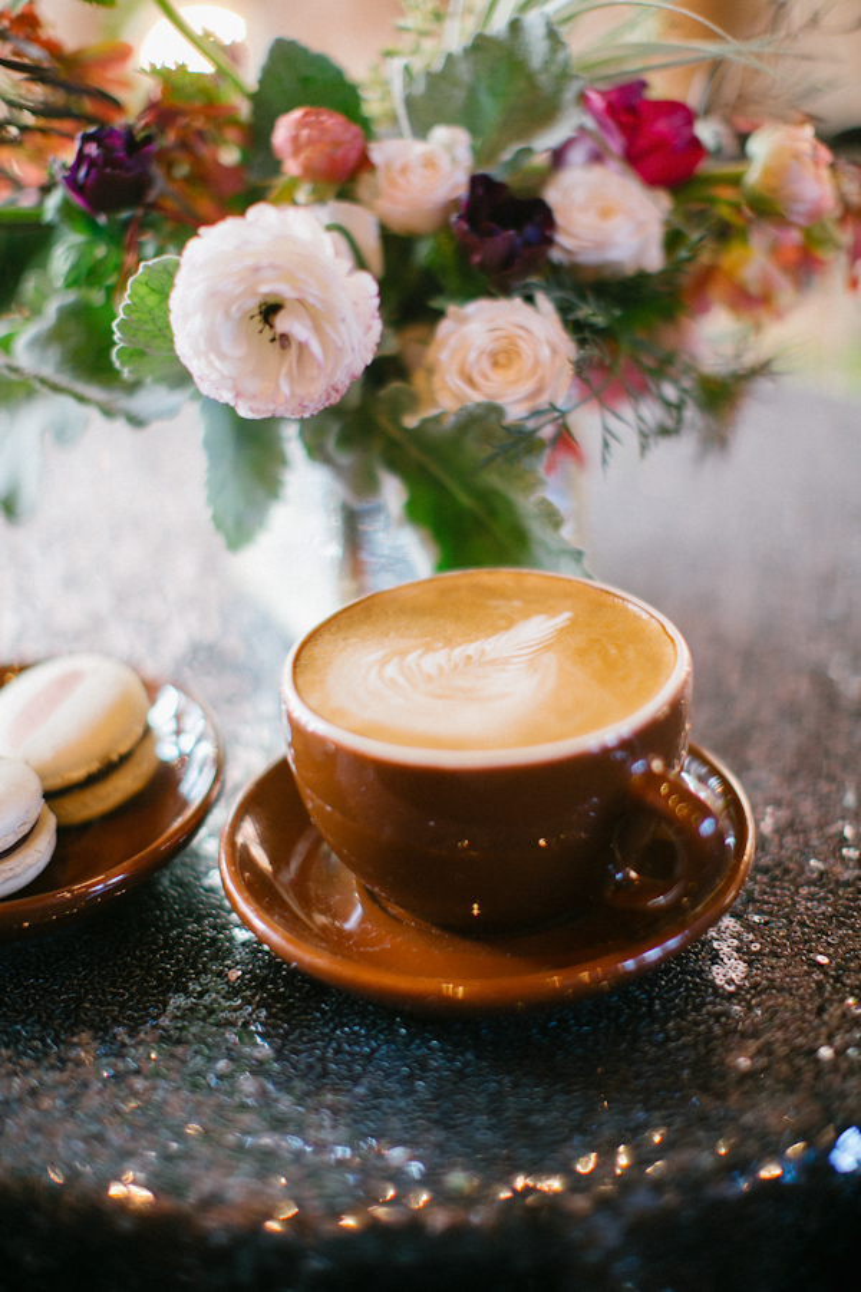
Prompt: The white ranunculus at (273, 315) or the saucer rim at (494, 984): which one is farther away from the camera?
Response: The white ranunculus.

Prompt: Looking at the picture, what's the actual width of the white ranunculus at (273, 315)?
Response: Approximately 7.1 cm.

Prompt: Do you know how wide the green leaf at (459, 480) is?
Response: Approximately 5.3 cm.

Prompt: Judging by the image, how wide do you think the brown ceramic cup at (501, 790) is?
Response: Approximately 10.3 cm.

